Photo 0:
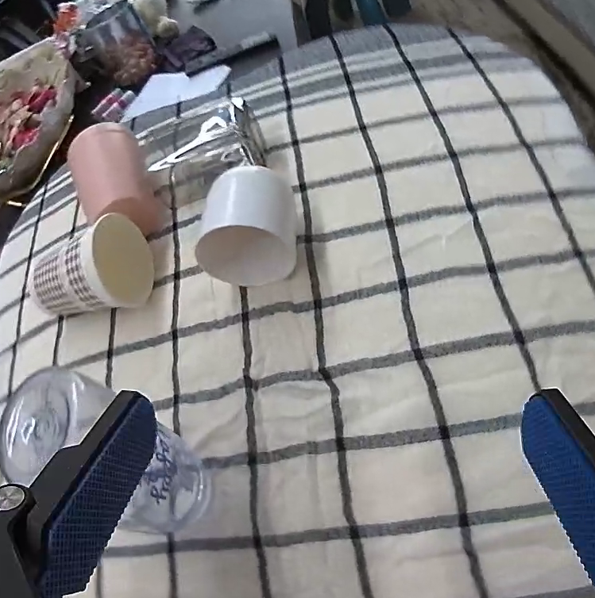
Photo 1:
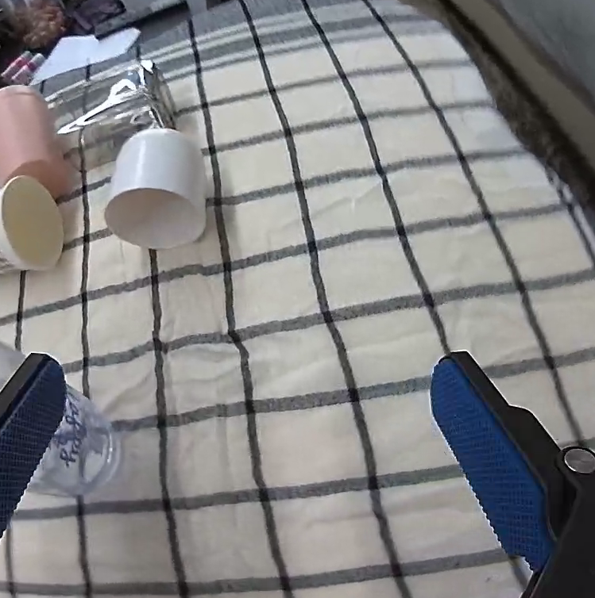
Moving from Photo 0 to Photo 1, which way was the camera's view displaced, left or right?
right

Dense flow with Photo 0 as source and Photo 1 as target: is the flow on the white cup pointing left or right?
left

